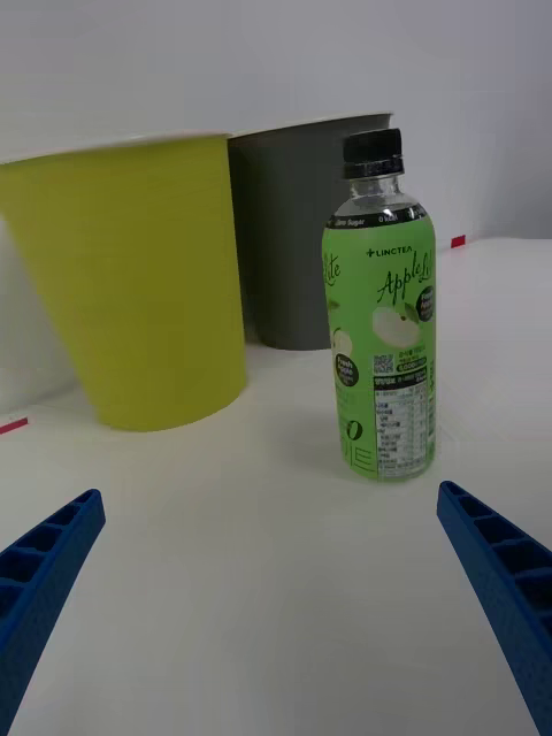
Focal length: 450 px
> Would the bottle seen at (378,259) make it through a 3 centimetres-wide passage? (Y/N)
N
